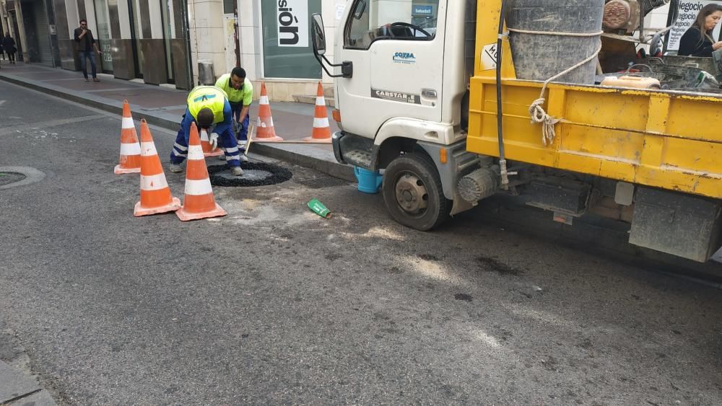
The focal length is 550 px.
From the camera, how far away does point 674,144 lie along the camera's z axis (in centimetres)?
335

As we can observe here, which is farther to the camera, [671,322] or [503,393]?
[671,322]

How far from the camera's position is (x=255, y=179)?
23.1 ft

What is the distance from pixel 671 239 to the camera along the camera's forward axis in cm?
361

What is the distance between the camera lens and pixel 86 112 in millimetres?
12570

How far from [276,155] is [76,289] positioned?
4782 mm

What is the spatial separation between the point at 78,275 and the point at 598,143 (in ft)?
12.7

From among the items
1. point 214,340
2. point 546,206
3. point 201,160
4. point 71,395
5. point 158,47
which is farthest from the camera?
point 158,47

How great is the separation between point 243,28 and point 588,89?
36.3 ft

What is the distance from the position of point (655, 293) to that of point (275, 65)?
437 inches

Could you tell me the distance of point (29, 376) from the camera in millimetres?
2938

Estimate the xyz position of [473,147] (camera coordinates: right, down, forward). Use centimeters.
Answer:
(91, -45, 451)

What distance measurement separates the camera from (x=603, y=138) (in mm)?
3672

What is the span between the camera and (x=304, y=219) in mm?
5621

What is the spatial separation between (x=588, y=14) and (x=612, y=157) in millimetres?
1045

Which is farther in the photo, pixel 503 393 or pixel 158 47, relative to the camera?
pixel 158 47

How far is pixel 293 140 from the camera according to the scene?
29.2ft

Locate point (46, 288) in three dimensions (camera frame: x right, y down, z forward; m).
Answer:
(-2.25, 0.61, 3.97)

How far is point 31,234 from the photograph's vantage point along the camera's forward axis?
5.04 metres

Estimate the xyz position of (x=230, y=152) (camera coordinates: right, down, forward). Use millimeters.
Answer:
(-1660, -644, 7066)

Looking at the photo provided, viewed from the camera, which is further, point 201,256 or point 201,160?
point 201,160

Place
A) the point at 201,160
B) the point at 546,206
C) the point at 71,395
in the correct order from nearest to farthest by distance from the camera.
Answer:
the point at 71,395
the point at 546,206
the point at 201,160

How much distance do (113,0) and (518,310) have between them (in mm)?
19904
